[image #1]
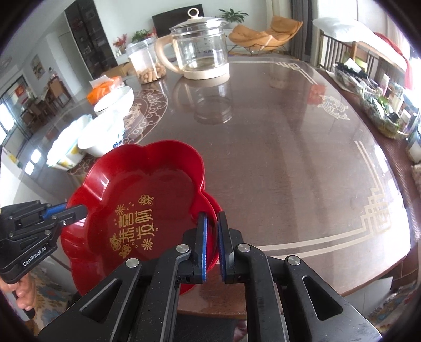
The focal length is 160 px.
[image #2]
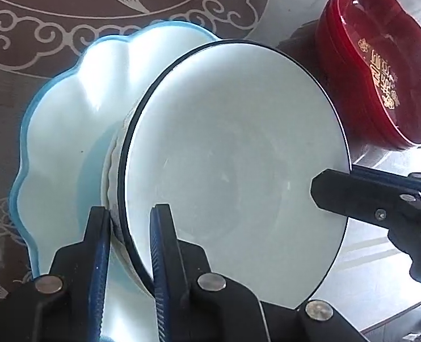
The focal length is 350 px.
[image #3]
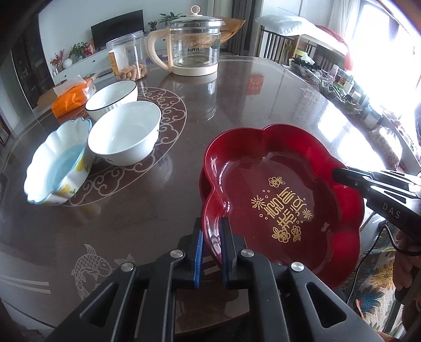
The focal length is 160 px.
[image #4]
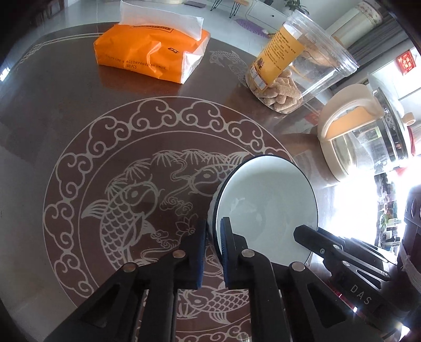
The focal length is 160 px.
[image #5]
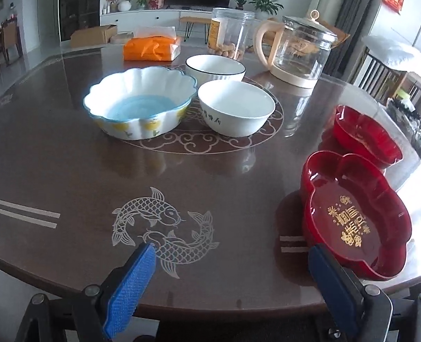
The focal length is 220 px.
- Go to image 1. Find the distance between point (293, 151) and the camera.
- Its depth is about 0.224 metres.
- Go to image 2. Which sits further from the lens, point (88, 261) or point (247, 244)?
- Point (247, 244) is the farther one.
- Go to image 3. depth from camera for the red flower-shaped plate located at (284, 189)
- About 0.163 metres.
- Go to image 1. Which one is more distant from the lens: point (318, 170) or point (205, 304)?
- Farther: point (318, 170)
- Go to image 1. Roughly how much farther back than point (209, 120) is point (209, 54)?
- 0.067 metres, approximately.
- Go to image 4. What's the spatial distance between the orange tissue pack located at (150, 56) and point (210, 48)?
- About 0.139 metres, straight-line.
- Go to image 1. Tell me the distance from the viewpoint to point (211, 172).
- 0.225 metres, roughly.
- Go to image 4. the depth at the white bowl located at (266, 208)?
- 0.156 metres from the camera.
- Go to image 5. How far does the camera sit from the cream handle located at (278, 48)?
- Its depth is about 0.481 metres.
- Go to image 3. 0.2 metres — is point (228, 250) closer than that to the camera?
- yes
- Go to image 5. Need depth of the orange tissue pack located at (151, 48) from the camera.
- The camera is 0.481 metres from the orange tissue pack located at (151, 48).
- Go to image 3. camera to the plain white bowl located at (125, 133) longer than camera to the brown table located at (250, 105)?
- no
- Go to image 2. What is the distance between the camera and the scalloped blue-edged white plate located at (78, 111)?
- Somewhere near 0.162 metres.
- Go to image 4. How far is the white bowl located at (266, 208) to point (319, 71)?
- I get 0.198 metres.
